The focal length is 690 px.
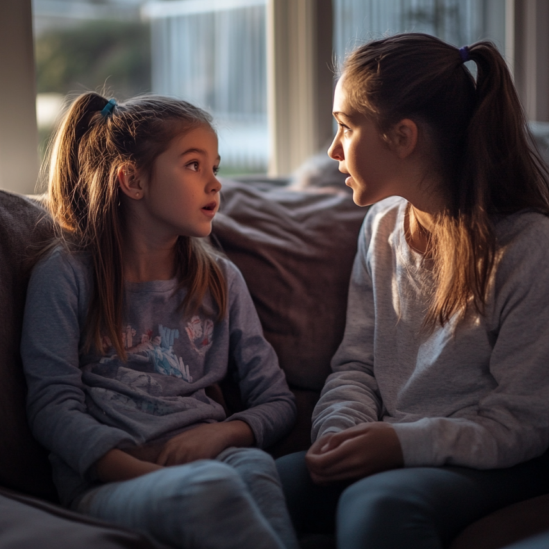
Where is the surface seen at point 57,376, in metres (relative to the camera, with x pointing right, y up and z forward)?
(-0.35, -0.17, 1.14)

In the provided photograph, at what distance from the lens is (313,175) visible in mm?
1790

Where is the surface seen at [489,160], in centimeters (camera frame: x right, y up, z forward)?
(36, 19, 115)

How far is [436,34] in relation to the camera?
8.57 ft

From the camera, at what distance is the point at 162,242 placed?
1.30 meters

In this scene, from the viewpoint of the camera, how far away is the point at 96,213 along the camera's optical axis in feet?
4.15

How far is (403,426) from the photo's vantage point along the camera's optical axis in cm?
107

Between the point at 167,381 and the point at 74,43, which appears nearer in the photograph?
the point at 167,381

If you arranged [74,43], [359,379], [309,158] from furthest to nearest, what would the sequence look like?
[309,158] → [74,43] → [359,379]

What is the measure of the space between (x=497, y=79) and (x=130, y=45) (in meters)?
1.30

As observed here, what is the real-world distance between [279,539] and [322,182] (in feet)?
3.36

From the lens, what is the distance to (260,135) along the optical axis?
244cm

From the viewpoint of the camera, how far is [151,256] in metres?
1.31

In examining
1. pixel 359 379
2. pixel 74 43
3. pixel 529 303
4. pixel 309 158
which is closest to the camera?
pixel 529 303

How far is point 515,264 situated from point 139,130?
69cm

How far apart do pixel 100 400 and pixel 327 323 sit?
19.1 inches

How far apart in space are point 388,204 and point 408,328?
29 centimetres

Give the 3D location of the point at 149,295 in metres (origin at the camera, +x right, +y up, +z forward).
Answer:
(-0.23, -0.04, 1.26)

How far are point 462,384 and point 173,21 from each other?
1.55 m

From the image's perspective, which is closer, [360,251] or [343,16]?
[360,251]

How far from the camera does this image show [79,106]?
51.8 inches

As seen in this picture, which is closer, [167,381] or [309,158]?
[167,381]

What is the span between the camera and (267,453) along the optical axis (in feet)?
3.89
